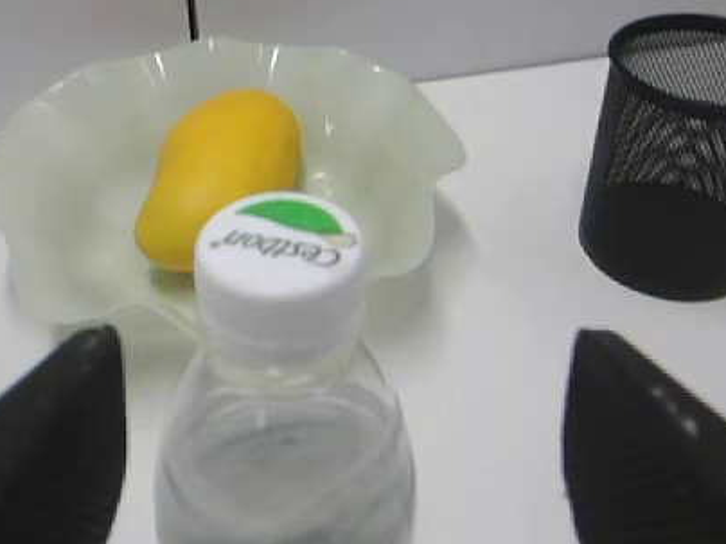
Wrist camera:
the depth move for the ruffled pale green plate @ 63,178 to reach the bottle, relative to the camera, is closer
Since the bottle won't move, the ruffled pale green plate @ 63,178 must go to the right in the image to meet it.
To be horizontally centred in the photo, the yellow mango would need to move right.
